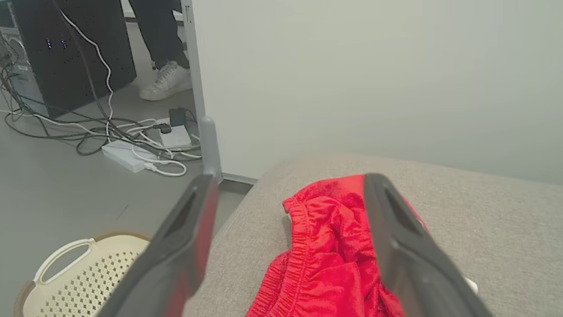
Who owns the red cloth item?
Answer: Can't tell from the photo.
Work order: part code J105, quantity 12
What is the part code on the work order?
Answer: The part code is J105.
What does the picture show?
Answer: A gripper reaches toward a crumpled red cloth item on a beige-grey padded surface, with a pale panel behind it and cables on the floor.
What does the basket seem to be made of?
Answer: It seems to be made of plastic.
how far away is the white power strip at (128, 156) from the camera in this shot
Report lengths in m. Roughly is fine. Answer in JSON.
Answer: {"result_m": 1.2}
